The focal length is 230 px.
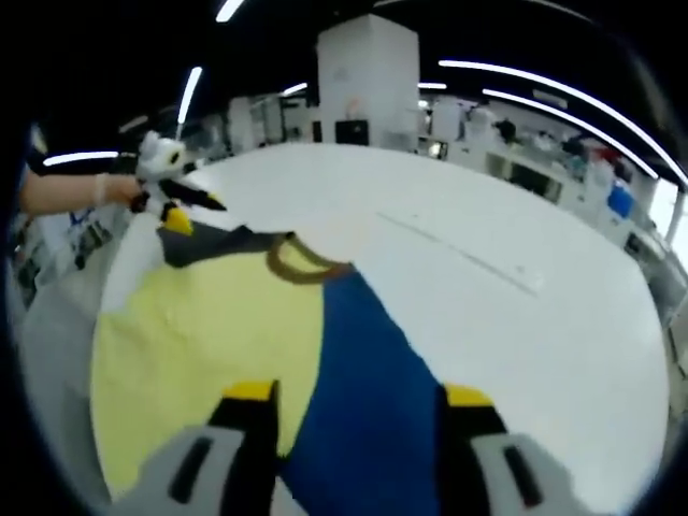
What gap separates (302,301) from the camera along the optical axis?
23.1 centimetres

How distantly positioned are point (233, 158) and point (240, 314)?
1529mm

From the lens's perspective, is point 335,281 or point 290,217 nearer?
point 335,281

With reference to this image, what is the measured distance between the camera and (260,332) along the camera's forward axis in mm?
199

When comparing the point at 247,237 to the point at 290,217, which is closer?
the point at 247,237

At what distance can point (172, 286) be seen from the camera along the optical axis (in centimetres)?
25.1

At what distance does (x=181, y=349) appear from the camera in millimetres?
176

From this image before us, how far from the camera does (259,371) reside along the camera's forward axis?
16.8 cm

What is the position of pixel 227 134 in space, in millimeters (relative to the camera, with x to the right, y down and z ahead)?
(-2932, -3292, 3839)

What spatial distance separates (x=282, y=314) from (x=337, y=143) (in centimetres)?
261.8

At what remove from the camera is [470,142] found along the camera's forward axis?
1.687 m

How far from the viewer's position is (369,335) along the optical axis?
0.643ft

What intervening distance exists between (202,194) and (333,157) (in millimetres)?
668

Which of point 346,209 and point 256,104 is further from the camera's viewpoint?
point 256,104

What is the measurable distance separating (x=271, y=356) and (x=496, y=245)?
1.169 feet

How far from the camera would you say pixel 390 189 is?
501 mm

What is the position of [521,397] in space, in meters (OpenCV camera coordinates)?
(0.148, 0.106, 0.137)

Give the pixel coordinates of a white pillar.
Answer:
[366,70]
